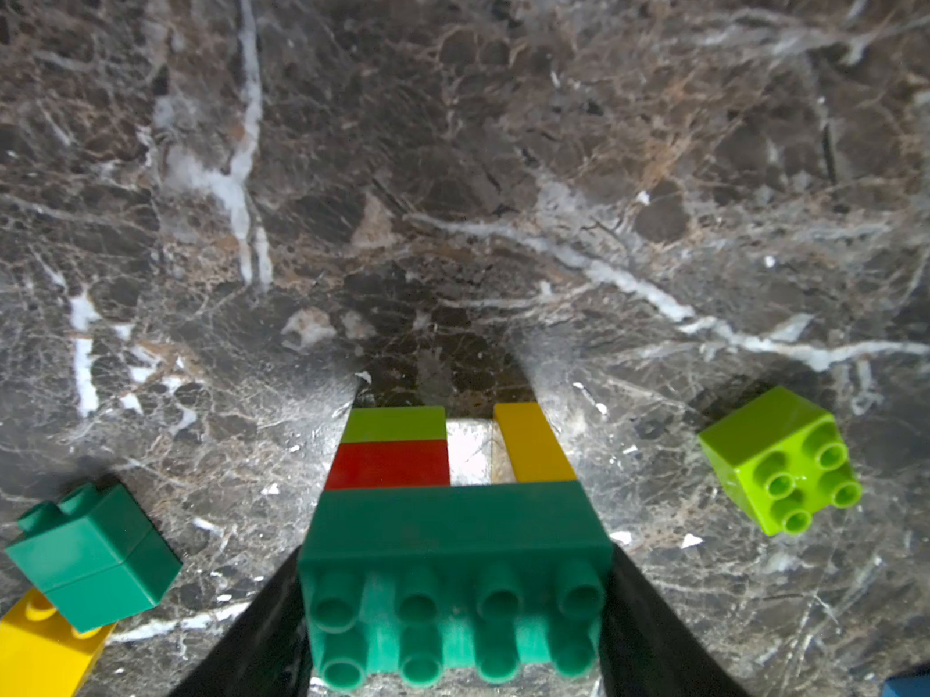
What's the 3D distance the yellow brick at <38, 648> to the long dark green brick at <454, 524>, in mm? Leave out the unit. 168
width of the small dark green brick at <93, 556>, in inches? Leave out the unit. 1.0
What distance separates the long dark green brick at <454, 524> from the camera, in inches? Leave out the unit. 3.3
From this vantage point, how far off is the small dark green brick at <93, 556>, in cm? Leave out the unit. 12.6
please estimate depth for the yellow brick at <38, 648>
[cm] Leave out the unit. 13.7
